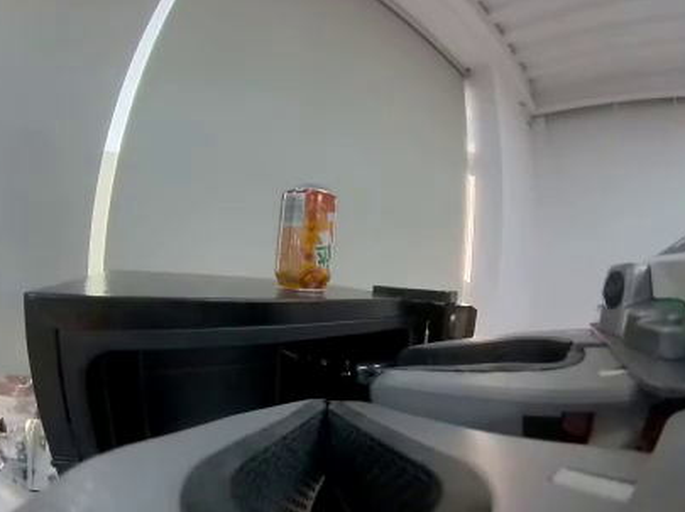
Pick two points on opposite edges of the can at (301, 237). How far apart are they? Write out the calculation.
Actual size ≈ 6.0 cm
Endpoints: (278, 236), (333, 240)
Apparent size = √((333 − 278)² + (240 − 236)²) = 55 px
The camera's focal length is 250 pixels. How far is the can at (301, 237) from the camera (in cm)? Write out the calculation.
Distance = focal length × actual size ÷ apparent size = 250 × 6.0 ÷ 55 = 27.3 cm
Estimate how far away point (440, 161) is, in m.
1.25
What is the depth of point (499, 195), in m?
1.34
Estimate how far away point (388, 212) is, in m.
1.05
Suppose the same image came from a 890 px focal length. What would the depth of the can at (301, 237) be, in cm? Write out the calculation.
Distance = focal length × actual size ÷ apparent size = 890 × 6.0 ÷ 55 = 97.1 cm
